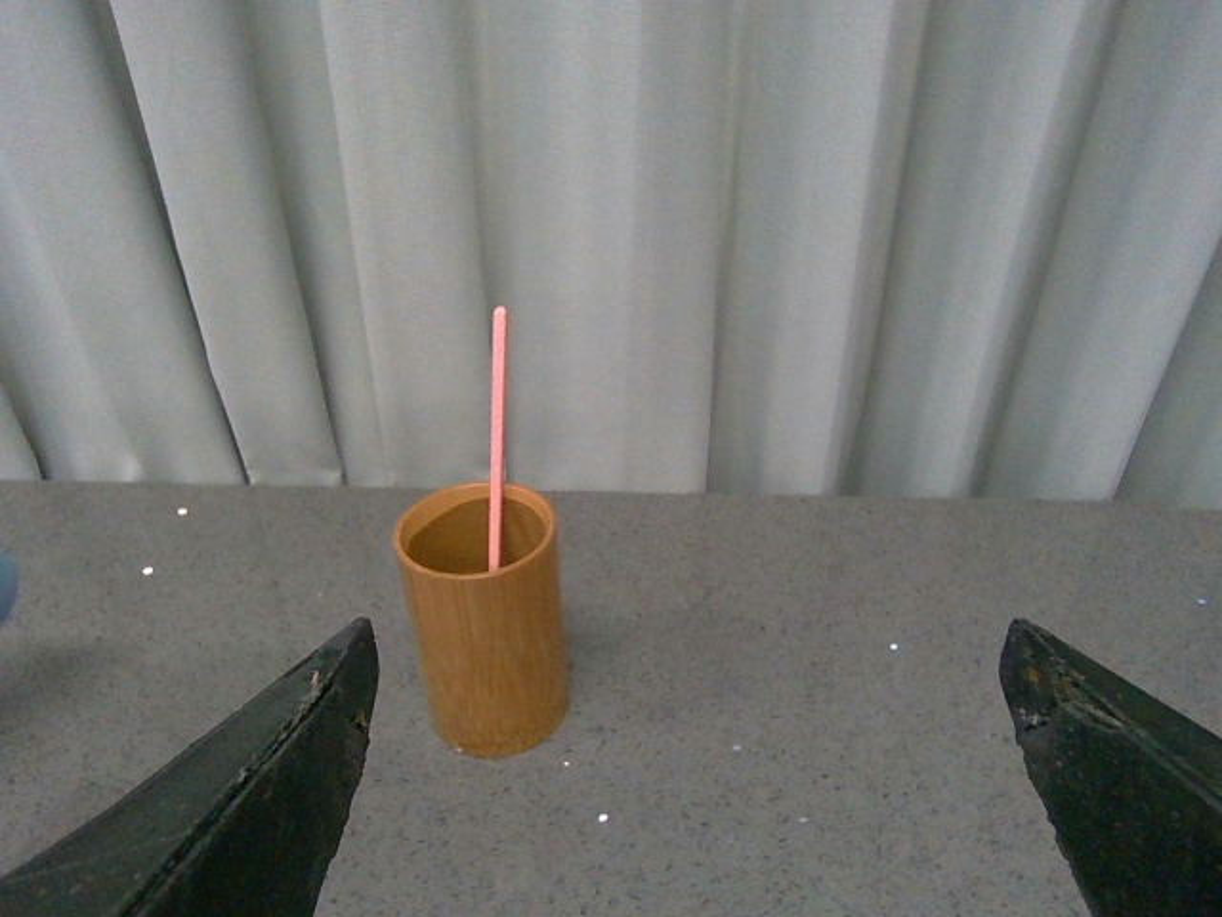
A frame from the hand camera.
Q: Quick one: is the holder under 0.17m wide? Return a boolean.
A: true
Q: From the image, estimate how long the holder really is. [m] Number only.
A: 0.150
